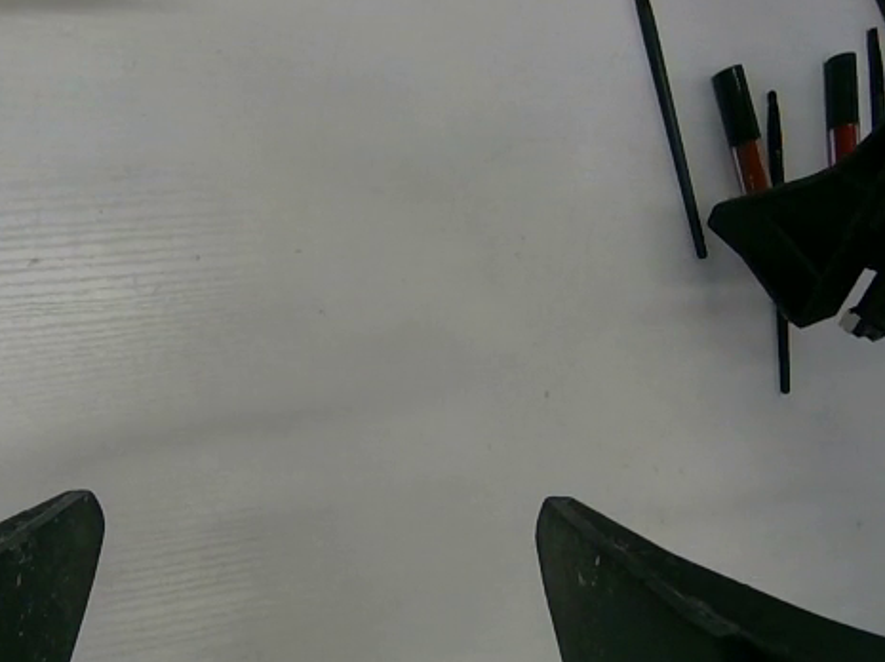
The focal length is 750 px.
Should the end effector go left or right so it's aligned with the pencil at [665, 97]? right
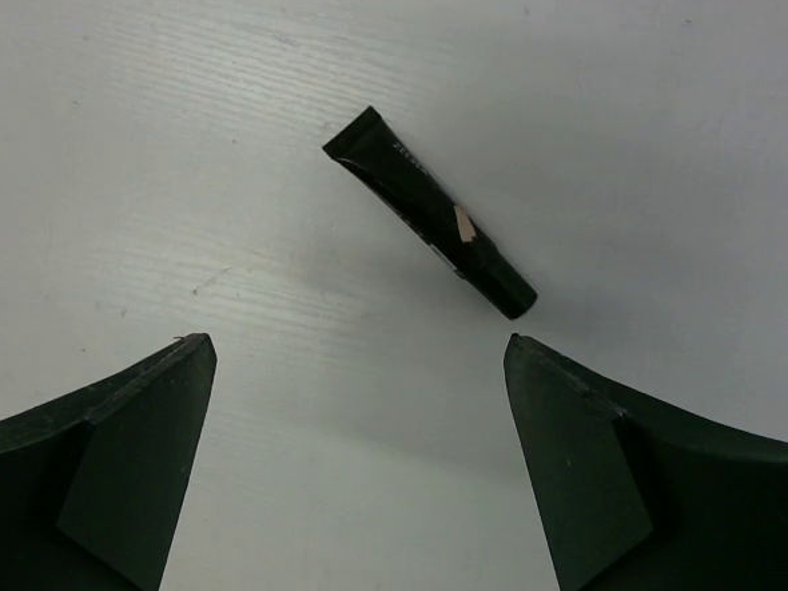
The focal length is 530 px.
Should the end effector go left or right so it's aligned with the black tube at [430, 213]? right
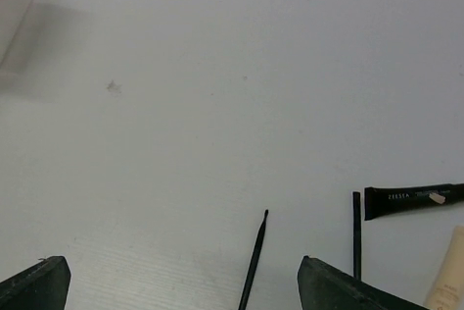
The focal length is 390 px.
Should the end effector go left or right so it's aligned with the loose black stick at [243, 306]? right
